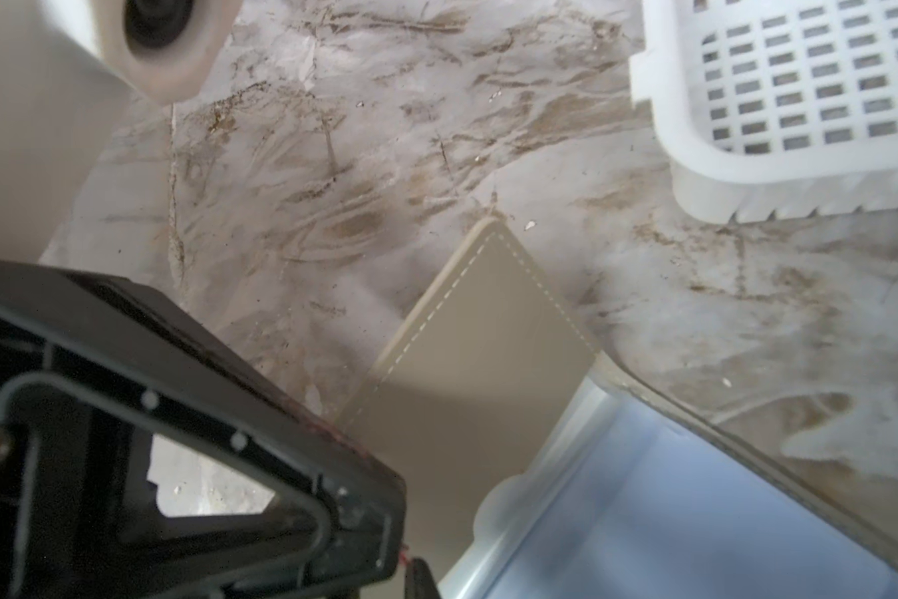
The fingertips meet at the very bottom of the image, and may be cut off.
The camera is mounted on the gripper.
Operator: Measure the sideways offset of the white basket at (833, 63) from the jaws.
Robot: 138 mm to the right, roughly.
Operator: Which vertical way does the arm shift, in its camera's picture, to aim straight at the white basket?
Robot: Head up to aim at the white basket.
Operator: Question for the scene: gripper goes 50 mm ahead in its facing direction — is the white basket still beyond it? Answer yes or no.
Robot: yes
